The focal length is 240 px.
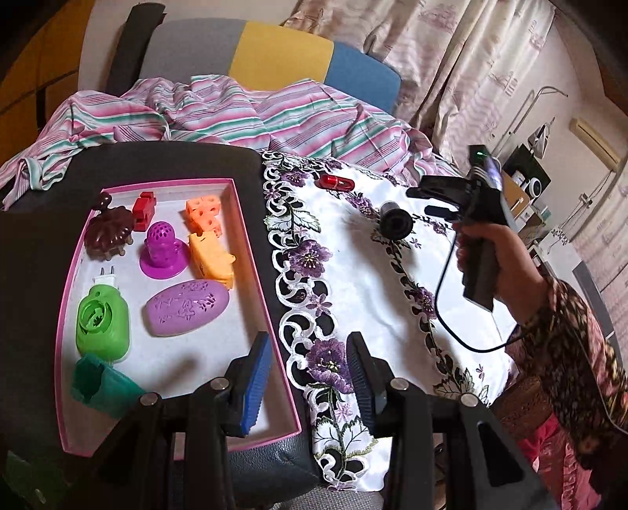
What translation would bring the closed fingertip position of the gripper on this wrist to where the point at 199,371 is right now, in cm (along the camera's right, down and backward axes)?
(-8.9, 4.5, -4.2)

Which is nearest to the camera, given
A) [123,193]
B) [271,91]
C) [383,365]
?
[383,365]

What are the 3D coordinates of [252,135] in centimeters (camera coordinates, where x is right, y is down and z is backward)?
(-15.2, -37.5, -56.2)

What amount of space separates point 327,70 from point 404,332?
3.314 feet

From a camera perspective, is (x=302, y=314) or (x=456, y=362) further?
(x=456, y=362)

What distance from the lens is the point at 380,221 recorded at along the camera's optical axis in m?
0.384

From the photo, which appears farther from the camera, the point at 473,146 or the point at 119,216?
the point at 473,146

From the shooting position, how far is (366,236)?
0.371 metres

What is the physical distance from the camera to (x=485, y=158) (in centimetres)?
22.2

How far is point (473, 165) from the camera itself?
0.763 ft

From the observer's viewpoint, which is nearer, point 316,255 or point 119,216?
point 119,216

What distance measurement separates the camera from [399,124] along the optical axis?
2.206 ft

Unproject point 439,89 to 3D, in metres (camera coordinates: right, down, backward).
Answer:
(0.735, -1.039, -0.904)

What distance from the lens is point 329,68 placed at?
0.718 m

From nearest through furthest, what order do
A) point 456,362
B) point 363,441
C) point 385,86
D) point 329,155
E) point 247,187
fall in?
point 363,441 → point 456,362 → point 247,187 → point 329,155 → point 385,86

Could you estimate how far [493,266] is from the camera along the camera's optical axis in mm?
207

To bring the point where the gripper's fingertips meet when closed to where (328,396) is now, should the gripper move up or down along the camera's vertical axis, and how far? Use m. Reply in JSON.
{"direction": "down", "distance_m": 0.073}

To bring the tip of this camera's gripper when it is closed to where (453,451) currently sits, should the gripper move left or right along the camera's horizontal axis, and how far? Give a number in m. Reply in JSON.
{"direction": "right", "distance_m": 0.044}

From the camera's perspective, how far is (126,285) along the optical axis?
0.189 meters

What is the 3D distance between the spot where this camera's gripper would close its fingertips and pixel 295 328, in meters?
0.106

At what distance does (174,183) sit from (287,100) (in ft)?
1.892

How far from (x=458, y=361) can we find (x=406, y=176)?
0.586m

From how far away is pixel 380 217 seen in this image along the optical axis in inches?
16.38

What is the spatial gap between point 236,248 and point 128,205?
0.175 meters

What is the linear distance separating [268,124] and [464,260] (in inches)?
24.97

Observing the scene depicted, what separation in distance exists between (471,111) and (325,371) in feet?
5.693

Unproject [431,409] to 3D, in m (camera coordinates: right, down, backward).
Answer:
(0.042, 0.046, -0.065)
